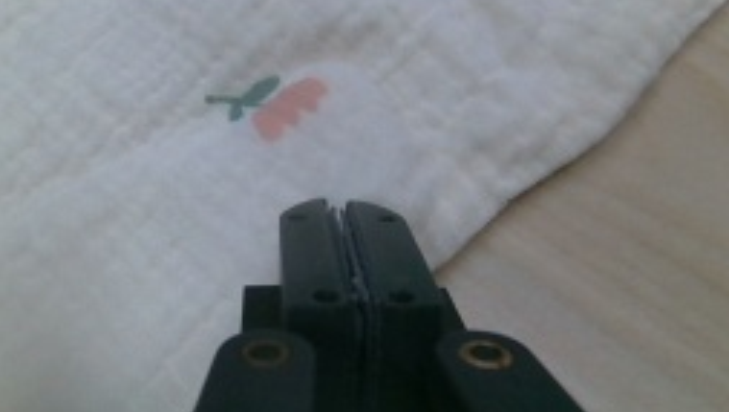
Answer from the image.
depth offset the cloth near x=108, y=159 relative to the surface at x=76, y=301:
23 mm
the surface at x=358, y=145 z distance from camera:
121 mm
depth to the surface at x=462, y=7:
149 mm
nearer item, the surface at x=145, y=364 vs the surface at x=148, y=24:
the surface at x=145, y=364
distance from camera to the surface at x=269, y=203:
118 mm
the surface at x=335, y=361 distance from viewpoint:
77 mm
